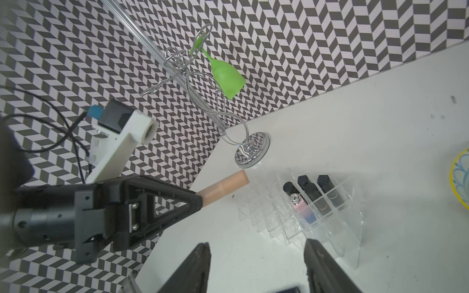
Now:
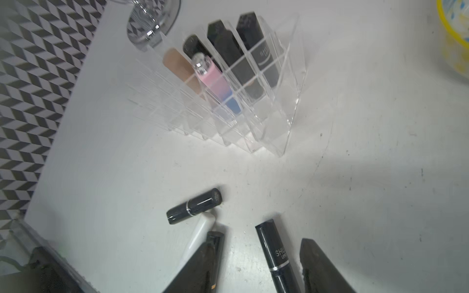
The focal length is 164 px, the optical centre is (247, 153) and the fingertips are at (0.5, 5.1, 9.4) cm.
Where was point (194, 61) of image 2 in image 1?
[291, 197]
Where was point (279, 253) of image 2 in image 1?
out of view
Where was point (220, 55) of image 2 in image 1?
[306, 194]
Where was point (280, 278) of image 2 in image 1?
out of view
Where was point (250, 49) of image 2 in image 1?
[326, 193]
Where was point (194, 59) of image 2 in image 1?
[291, 196]
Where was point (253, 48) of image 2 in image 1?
[328, 192]
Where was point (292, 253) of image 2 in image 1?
out of view
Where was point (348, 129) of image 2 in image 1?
[412, 256]
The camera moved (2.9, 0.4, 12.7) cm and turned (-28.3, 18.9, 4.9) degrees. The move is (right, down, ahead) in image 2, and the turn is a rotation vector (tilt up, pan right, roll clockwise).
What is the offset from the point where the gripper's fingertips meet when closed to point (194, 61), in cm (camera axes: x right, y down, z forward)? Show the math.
In image 1: (291, 197)
Lens distortion: small, but non-square pixels can throw off triangulation
Estimated depth ≈ 15.9 cm
Right of the camera ≈ -5.1 cm
Down from the camera ≈ -8.4 cm
Offset = (right, down, depth) - fingertips = (-5.1, -8.4, 15.9) - (0.5, 5.1, 9.4) = (-5.6, -13.5, 6.5) cm
Between the fingers? no
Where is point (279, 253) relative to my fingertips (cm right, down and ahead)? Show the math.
In image 1: out of view, so can't triangulate
Estimated depth ≈ 15.3 cm
Right of the camera ≈ 2.9 cm
Down from the camera ≈ 8.7 cm
Offset = (right, down, depth) - fingertips = (2.9, 8.7, 15.3) - (0.5, 5.1, 9.4) = (2.4, 3.6, 5.9) cm
Between the fingers? no
